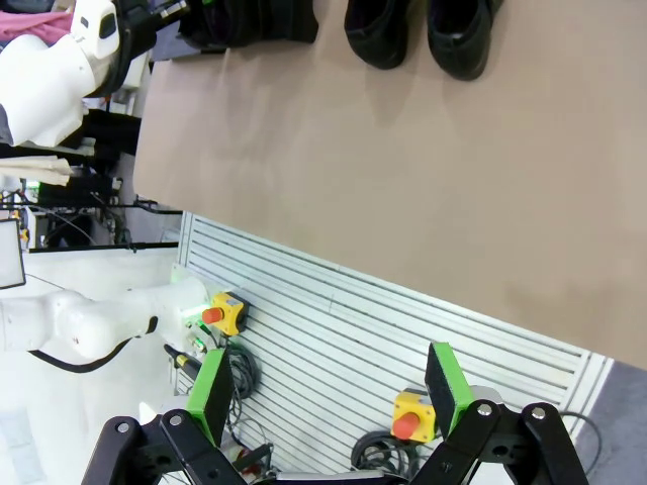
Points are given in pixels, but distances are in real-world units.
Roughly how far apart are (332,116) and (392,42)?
0.155m

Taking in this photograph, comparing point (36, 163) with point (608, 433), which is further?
point (36, 163)

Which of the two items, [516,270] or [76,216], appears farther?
[76,216]

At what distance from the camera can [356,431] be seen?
71.1 cm

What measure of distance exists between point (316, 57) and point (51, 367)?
1.115 meters

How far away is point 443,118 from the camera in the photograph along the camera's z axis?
450 mm

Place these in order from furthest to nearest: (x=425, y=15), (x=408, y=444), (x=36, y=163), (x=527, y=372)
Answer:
1. (x=36, y=163)
2. (x=408, y=444)
3. (x=527, y=372)
4. (x=425, y=15)

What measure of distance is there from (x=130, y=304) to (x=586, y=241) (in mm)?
866

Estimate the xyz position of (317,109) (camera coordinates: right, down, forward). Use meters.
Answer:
(-0.009, -0.223, 0.558)

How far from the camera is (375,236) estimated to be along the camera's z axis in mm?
517

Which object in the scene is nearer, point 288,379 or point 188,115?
point 188,115

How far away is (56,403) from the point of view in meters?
0.880

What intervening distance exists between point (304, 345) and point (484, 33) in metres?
0.665

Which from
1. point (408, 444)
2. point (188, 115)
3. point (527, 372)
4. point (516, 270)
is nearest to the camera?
point (516, 270)

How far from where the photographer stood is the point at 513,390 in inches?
20.88

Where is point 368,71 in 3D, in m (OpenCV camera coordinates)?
(0.067, -0.267, 0.504)

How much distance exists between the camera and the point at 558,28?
0.343 m

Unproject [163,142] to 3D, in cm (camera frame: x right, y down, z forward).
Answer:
(-38.9, -25.8, 80.8)

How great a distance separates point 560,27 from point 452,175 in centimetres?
26.2

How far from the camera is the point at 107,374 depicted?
1043 mm

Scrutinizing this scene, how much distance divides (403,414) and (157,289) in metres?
0.639

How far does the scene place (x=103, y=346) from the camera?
2.128 ft

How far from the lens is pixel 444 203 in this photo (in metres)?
0.459
